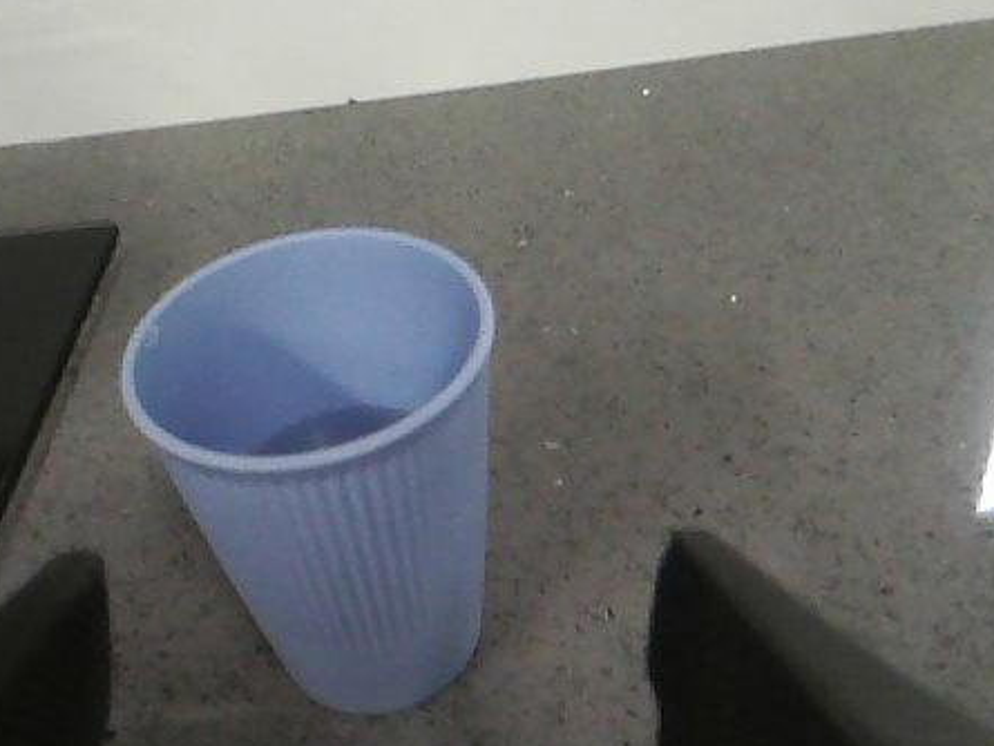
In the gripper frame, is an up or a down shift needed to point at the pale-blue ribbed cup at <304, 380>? down
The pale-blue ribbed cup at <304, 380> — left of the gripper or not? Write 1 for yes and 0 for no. 1
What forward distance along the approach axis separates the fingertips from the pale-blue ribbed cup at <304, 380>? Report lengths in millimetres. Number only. 162
